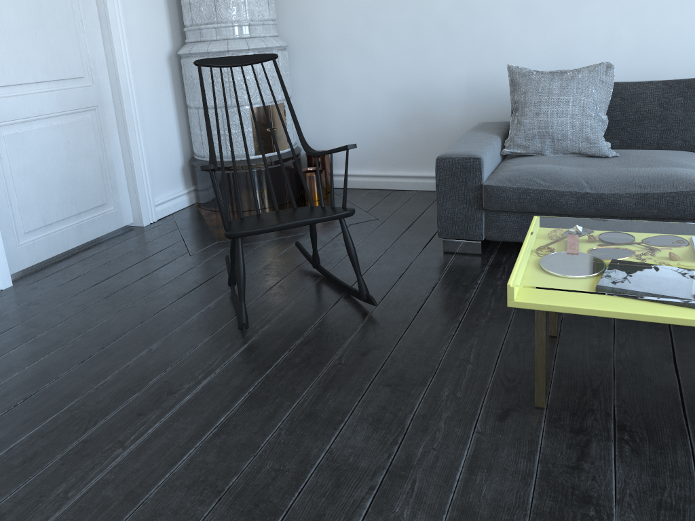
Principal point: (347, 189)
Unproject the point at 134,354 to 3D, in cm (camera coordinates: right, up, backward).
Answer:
(-77, -59, -215)

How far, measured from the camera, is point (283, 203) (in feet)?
13.1

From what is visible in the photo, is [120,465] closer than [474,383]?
Yes

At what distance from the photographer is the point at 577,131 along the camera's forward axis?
2.92 m

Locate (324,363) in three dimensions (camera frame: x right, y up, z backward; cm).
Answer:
(-8, -58, -200)

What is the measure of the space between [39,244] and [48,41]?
1068mm

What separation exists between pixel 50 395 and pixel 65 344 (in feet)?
1.17

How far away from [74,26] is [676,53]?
10.9ft

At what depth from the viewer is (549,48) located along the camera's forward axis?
3.54m

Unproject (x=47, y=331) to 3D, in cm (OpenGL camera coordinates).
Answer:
(-120, -57, -239)

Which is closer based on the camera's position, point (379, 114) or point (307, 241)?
point (307, 241)

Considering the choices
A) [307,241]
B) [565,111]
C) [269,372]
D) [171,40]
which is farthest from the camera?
[171,40]

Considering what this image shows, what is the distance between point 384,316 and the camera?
229cm

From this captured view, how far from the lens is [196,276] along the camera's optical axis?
284cm

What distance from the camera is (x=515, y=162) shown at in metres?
2.98

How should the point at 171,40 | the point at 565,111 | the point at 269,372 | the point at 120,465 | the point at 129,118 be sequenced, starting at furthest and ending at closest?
the point at 171,40 > the point at 129,118 > the point at 565,111 > the point at 269,372 > the point at 120,465

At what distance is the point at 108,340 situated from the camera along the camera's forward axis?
228cm

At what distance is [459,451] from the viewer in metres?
1.53

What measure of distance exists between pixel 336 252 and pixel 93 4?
2000 mm

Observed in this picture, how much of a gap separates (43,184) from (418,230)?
2.01 m

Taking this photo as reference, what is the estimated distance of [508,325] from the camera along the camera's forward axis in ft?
7.06

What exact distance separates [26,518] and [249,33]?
291 centimetres

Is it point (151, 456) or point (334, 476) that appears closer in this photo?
point (334, 476)
